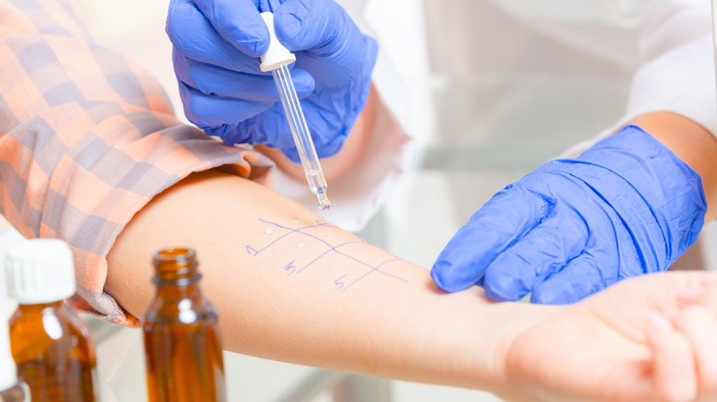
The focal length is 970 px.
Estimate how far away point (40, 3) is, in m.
0.656
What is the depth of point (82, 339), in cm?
38.0
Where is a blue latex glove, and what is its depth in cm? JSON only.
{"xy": [580, 225], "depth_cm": 52.1}
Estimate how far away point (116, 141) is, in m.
0.561
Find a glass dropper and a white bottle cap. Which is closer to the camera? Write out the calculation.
Glass dropper: pixel (293, 111), depth ≈ 54.7 cm
White bottle cap: pixel (39, 272), depth ≈ 36.2 cm
Depths: 36.2 < 54.7
Answer: white bottle cap
